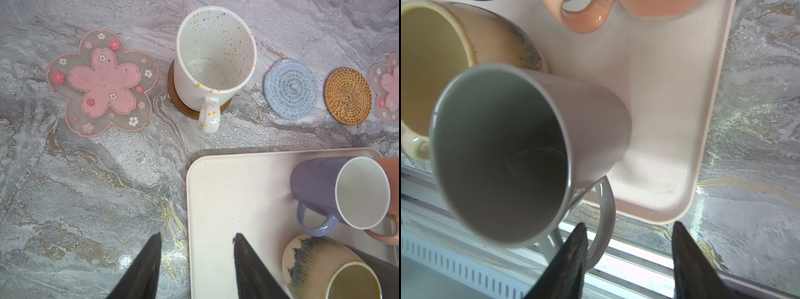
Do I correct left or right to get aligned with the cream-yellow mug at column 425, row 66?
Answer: I'm going with left.
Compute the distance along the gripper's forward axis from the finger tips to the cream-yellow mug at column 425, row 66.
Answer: Around 93 mm to go.
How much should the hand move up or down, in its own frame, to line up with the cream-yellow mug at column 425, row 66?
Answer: The cream-yellow mug at column 425, row 66 is 55 mm up.
